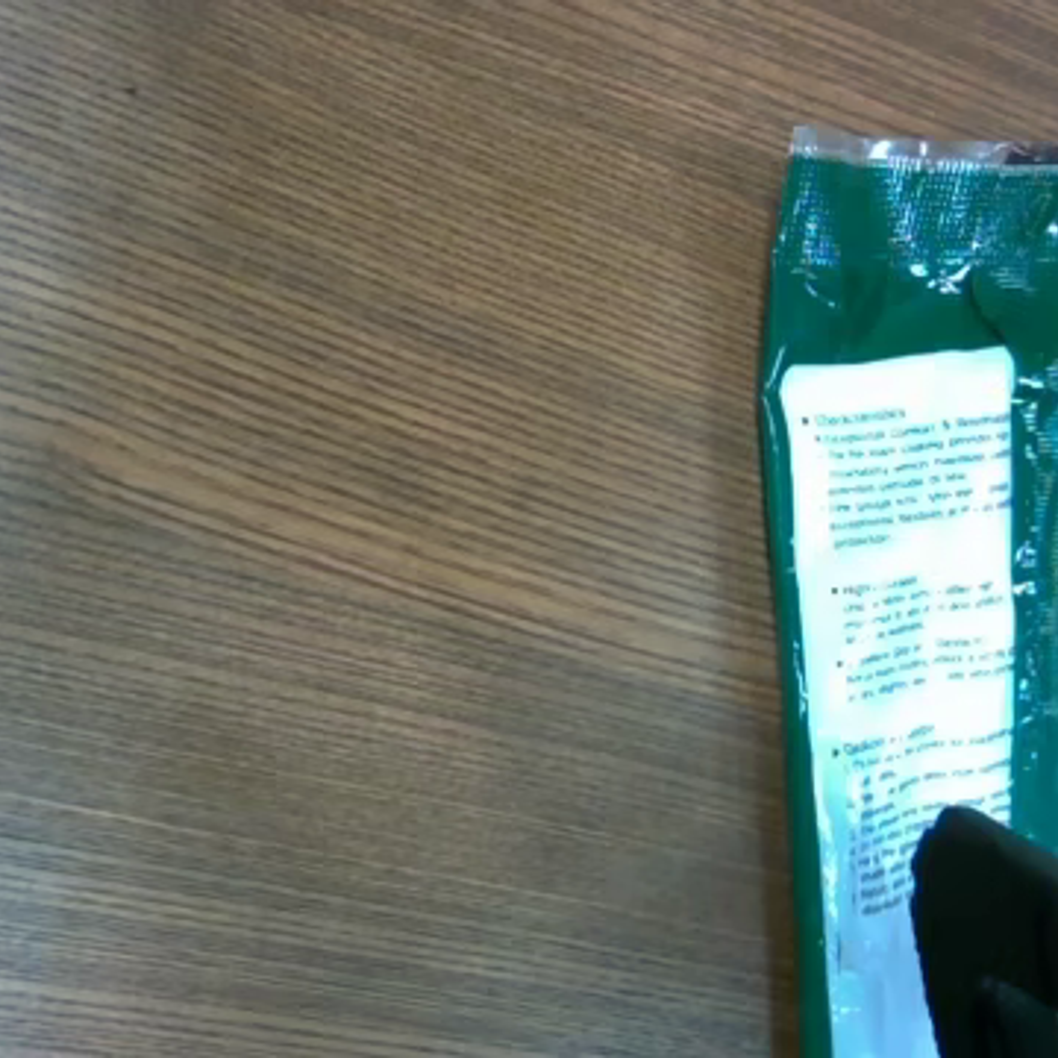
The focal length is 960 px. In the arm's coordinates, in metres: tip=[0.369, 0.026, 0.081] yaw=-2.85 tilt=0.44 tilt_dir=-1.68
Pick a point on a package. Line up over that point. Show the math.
Package: at (1035, 339)
Going straight down, the gripper lands at: (327, 678)
Error right in the picture ≈ 0.151 m
Error up in the picture ≈ 0.071 m
Picture right, in the arm's axes = (cos(yaw), sin(yaw)) = (cos(-2.85), sin(-2.85)) = (-0.958, -0.287)
Picture up, in the arm's axes = (-sin(yaw), cos(yaw)) = (0.287, -0.958)
Move = error right * picture right + error up * picture up = 0.151 * (-0.958, -0.287) + 0.071 * (0.287, -0.958) = (-0.124, -0.111) m
New position = tip + move = (0.369, 0.026) + (-0.124, -0.111) = (0.245, -0.085) m
Distance to move = sqrt((-0.124)^2 + (-0.111)^2) = 0.166 m
Lined up before the move (within 0.02 m)? 0.166 >= 0.02, so no
